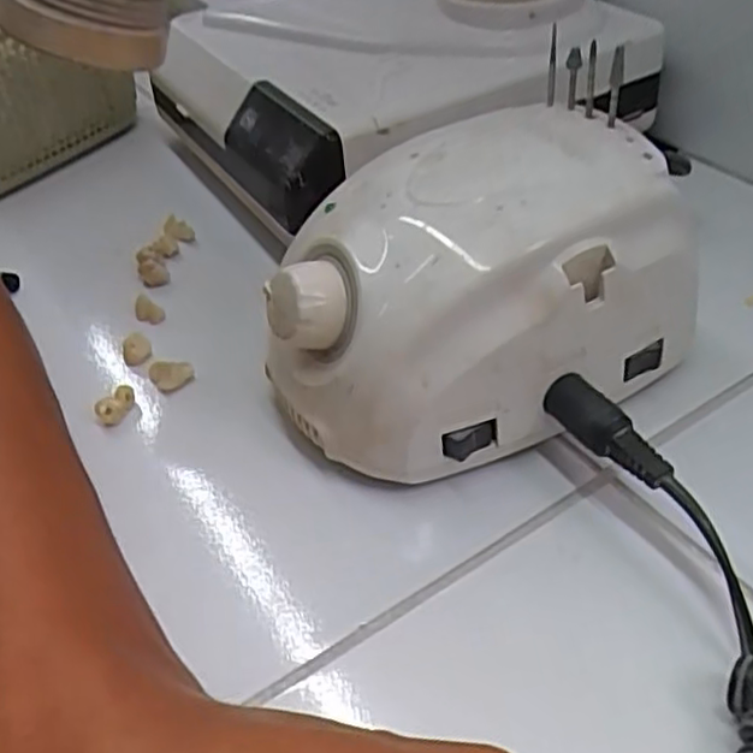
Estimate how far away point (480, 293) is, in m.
0.24
